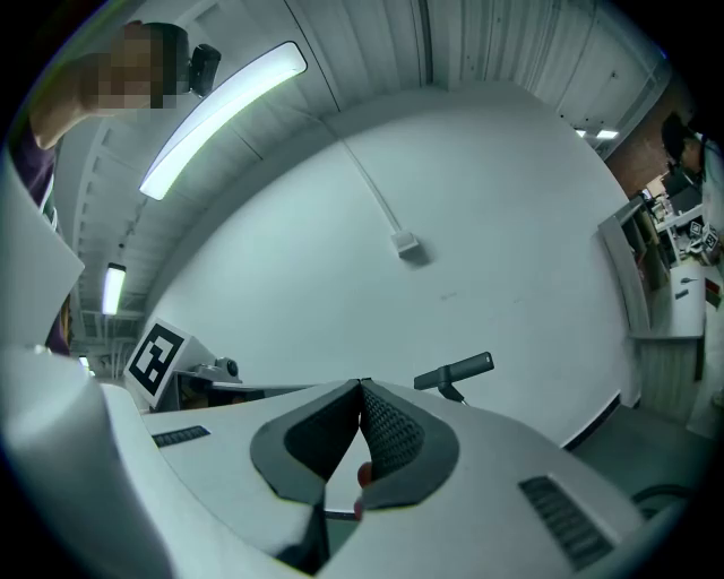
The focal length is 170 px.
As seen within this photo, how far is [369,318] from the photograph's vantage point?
67.3 cm

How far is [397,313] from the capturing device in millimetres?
649

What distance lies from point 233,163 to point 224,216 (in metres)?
0.439

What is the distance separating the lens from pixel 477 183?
0.631 m

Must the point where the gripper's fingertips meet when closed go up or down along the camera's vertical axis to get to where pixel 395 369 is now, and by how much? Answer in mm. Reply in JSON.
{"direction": "down", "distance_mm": 253}

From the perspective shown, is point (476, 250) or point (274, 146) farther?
point (274, 146)

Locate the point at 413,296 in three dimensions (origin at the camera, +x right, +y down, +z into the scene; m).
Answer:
(0.198, 0.025, 0.643)

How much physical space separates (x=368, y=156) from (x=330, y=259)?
0.624m

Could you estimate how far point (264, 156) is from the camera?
1042mm

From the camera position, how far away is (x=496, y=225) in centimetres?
59.2

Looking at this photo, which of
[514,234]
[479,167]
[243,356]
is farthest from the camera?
[243,356]

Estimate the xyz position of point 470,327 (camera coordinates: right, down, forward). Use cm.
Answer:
(40.6, 14.0, 57.4)

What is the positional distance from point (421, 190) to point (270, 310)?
0.930 m

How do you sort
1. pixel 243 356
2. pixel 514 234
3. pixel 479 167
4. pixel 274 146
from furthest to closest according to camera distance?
1. pixel 274 146
2. pixel 243 356
3. pixel 479 167
4. pixel 514 234

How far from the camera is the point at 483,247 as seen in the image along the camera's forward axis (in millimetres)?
597

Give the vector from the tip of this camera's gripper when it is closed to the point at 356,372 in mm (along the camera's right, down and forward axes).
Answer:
(-14, 281, 546)

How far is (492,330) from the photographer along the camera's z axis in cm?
54.9

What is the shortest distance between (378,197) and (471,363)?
75.0cm

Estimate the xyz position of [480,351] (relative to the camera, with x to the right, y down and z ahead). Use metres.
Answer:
(0.446, 0.230, 0.549)

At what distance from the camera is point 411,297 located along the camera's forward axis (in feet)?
2.115

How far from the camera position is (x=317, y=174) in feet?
2.826

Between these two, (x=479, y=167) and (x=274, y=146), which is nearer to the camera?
(x=479, y=167)

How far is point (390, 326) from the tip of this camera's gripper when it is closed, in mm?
561

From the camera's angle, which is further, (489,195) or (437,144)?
(437,144)

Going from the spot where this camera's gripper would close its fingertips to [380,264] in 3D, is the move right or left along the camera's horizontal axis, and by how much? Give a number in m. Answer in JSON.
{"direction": "right", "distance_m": 0.083}

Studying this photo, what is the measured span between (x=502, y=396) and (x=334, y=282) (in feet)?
2.790

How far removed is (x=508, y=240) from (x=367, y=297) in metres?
0.652
